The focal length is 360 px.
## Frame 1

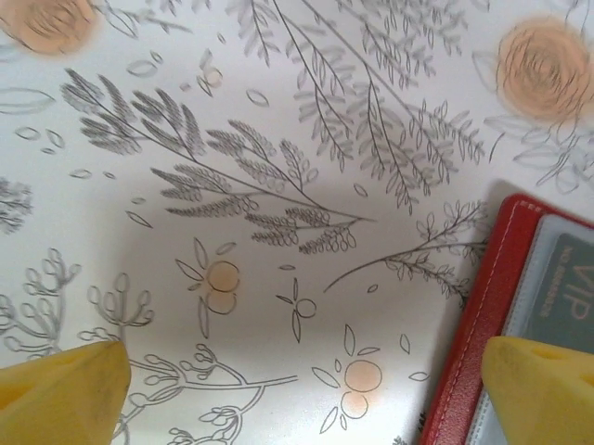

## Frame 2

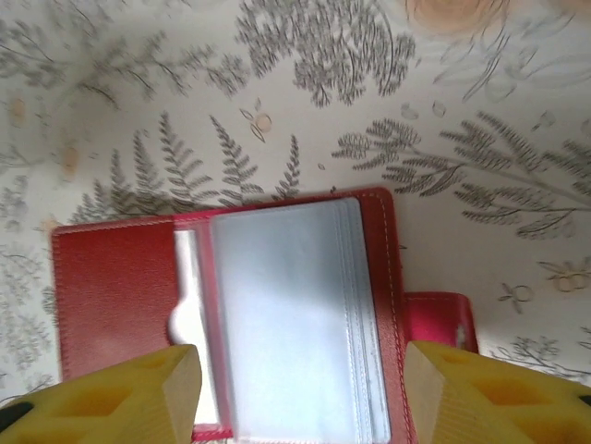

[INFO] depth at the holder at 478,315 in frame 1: 12.1 centimeters.
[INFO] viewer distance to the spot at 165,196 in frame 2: 18.0 centimeters.
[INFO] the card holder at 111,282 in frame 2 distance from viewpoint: 16.6 centimeters.
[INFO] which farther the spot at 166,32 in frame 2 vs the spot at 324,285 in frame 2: The spot at 166,32 in frame 2.
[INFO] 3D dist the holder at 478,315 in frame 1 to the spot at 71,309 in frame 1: 13.4 centimeters.
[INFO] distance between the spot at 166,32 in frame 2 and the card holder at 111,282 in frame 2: 12.4 centimeters.
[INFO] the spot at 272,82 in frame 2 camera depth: 15.6 centimeters.
